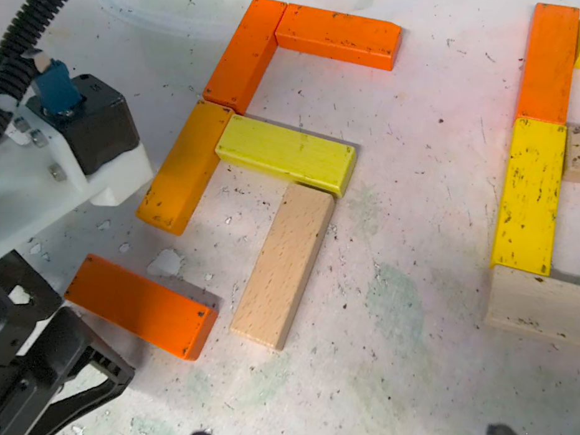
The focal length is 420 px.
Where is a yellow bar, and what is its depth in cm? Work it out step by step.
Location: (522, 250)
Opposite edges: (519, 269), (543, 122)
Size in the image = sqrt((543 - 519)^2 + (269 - 122)^2) = 149 px
Physical size ≈ 8.8 cm
Distance = focal length * physical size / size in the image = 420 * 8.8 / 149 = 24.8 cm
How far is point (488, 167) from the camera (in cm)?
26.7
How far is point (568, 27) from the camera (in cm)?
28.1
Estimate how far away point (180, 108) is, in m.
0.315
